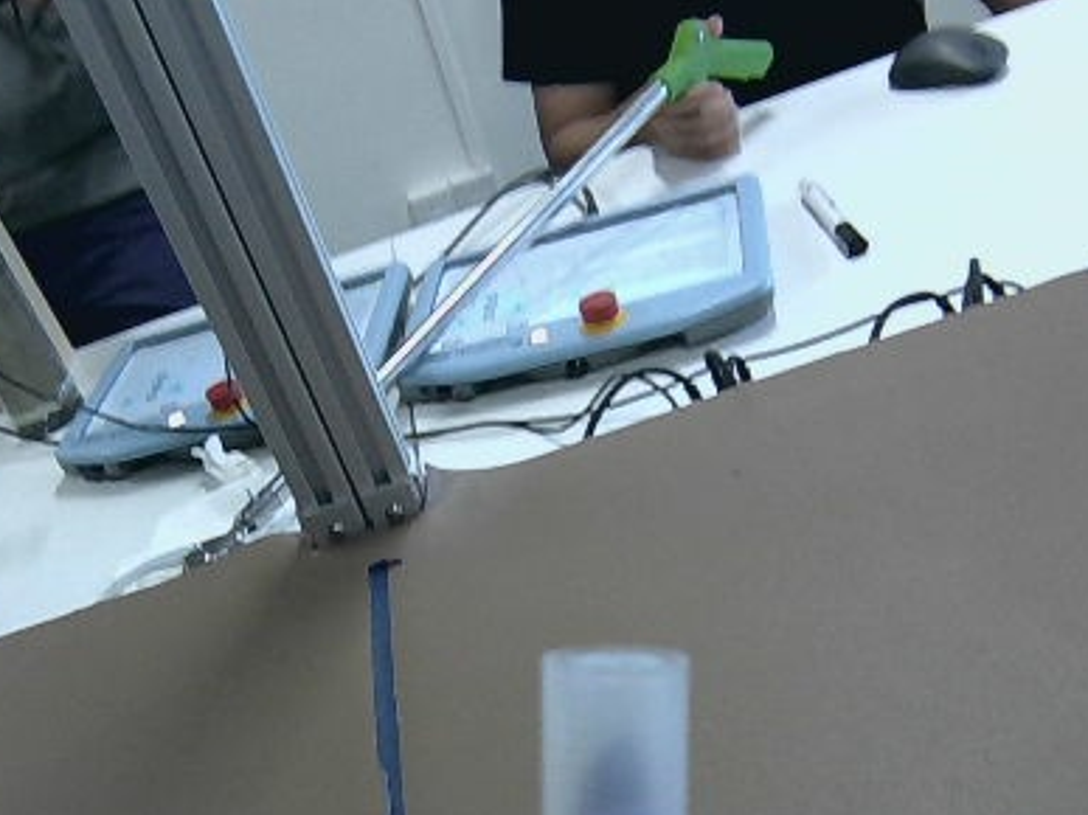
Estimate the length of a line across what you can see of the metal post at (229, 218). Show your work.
Actual size ≈ 6.2 cm
Edge pixels: (175, 244), (297, 187)
Size in pixels = √((297 - 175)² + (244 - 187)²) = 135 px
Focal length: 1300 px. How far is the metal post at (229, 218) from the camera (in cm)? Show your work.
Depth = focal length · actual size / size in pixels = 1300 · 6.2 / 135 = 59.7 cm
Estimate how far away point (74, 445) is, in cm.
110.3
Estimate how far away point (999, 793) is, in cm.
44.4
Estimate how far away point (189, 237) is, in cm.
58.9
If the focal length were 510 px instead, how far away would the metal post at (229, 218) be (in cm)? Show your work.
Depth = focal length · actual size / size in pixels = 510 · 6.2 / 135 = 23.4 cm
